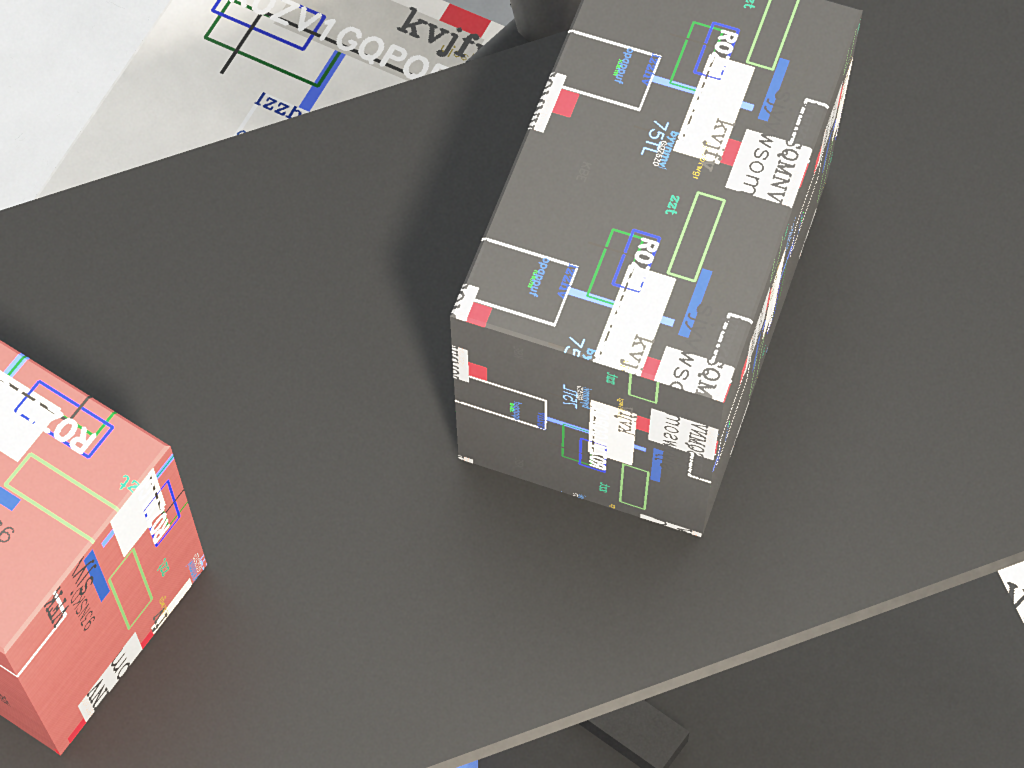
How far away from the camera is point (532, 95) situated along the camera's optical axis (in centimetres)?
69.2

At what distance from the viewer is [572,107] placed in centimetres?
59.5

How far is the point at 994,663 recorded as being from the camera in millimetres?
920

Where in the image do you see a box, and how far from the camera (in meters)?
(648, 247), 0.577 meters

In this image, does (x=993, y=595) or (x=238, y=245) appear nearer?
(x=238, y=245)

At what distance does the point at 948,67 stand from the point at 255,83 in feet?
1.386

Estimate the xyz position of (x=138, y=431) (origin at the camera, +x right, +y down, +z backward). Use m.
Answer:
(-0.086, 0.011, -0.565)

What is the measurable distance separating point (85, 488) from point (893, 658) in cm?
44.1

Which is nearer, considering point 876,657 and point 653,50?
point 653,50

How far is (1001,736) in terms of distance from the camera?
907 millimetres

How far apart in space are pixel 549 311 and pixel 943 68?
0.184 metres

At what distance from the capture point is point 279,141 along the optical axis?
2.250 feet

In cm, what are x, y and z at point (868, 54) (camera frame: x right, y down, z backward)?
(10.1, -9.3, -69.7)

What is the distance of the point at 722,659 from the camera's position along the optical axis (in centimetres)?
61.7

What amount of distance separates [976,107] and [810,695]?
0.975 feet

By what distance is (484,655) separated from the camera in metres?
0.618

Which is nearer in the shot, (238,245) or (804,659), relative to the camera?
(238,245)

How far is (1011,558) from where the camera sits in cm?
63.2
